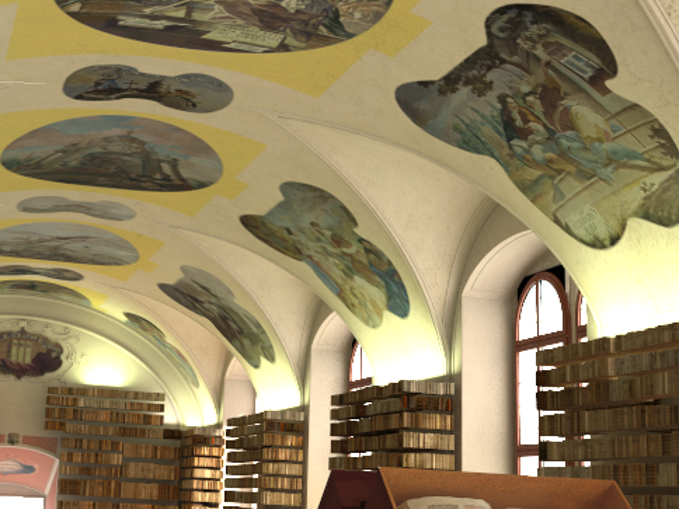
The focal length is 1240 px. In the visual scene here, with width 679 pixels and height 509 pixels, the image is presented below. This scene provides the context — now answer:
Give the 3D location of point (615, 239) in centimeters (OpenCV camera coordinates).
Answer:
(326, -20, 1534)

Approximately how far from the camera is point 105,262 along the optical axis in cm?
2997

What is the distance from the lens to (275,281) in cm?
2686

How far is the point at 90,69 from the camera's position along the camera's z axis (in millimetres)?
16583

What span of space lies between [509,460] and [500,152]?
20.6ft

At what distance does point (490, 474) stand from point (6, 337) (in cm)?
3088

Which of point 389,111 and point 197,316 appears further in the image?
point 197,316

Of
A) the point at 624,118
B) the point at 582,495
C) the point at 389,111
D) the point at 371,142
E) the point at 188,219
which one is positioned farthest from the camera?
the point at 188,219

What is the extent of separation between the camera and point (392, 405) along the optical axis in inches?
812

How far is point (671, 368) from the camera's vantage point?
44.5ft

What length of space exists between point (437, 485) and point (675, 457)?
9181 millimetres

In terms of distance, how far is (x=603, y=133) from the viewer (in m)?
14.2

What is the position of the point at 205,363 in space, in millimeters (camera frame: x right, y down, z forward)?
(-3767, 3077, 34944)

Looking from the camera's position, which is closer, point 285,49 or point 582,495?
point 582,495

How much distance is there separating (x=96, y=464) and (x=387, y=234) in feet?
60.6

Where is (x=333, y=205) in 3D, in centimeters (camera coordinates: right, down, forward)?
(-11, -80, 2039)

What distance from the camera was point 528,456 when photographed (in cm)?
1976

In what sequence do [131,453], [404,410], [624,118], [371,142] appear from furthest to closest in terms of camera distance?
[131,453] → [404,410] → [371,142] → [624,118]

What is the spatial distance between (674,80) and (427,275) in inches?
318

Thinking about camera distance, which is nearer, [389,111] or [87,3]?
[87,3]

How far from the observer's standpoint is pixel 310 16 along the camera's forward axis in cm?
1457

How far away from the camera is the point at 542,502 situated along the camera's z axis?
6.15m

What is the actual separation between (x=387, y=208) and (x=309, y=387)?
29.4ft
